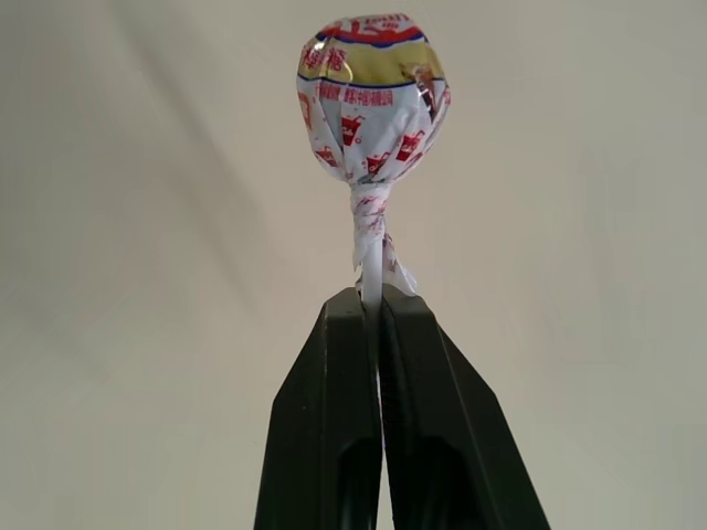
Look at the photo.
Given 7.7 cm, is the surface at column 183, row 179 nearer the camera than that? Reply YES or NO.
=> NO.
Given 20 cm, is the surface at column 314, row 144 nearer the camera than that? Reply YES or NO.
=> YES.
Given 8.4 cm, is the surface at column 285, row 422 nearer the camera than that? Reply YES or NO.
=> YES.
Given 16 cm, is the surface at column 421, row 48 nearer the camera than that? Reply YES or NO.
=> YES.
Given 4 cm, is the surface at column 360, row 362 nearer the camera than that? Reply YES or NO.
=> NO.
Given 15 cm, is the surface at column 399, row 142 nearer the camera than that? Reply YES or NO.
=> YES.
